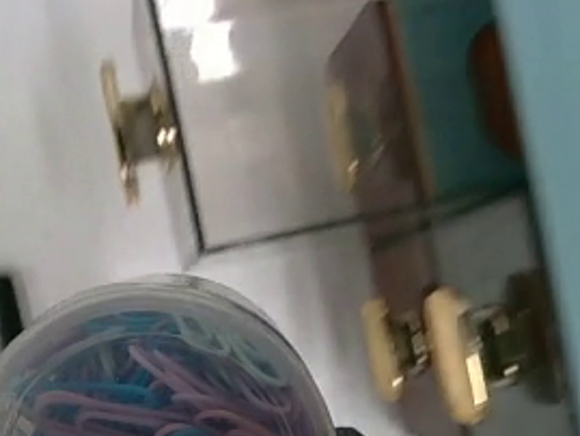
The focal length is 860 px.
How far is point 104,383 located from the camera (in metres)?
0.132

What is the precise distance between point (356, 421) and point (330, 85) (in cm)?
13.8

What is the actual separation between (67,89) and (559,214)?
0.682 feet

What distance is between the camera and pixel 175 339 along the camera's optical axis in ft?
0.442

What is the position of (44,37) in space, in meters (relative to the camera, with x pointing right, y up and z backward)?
(-0.100, 0.073, -0.350)

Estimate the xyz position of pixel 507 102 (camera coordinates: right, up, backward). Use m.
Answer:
(0.054, 0.028, -0.229)

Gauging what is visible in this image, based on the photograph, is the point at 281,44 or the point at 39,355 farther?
the point at 281,44

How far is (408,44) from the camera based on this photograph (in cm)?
29.3

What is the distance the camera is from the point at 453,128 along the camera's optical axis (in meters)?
0.290

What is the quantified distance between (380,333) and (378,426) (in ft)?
0.193

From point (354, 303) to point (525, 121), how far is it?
0.497ft

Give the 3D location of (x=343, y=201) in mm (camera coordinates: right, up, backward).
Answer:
(22, 6, -364)

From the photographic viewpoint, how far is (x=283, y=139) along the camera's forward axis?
14.28 inches

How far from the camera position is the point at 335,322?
0.357 meters

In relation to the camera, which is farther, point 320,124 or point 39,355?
point 320,124

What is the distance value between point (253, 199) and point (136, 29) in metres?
0.084

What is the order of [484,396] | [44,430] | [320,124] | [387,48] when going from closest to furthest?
[44,430] < [484,396] < [387,48] < [320,124]

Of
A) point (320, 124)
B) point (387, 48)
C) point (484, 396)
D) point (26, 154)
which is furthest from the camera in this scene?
point (320, 124)

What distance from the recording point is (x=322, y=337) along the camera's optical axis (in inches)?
13.98

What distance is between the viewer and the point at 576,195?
0.224 meters

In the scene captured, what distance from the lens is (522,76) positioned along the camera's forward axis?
225mm

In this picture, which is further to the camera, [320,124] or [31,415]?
[320,124]
